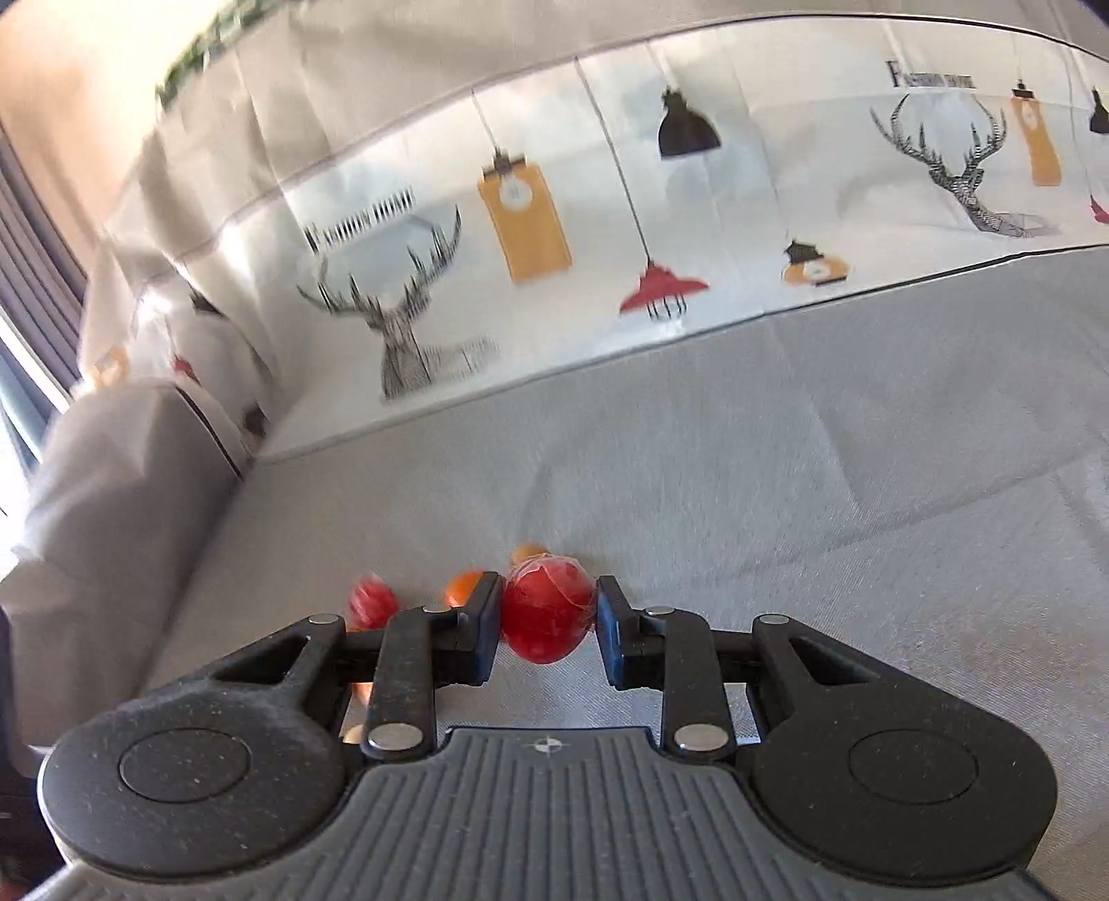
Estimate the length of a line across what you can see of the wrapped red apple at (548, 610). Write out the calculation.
True size ≈ 3.0 cm
Edges: (544, 664), (554, 555)
Size in pixels = √((554 - 544)² + (664 - 555)²) = 109 px
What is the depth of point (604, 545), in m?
0.289
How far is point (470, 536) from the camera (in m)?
0.329
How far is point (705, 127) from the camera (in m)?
0.380
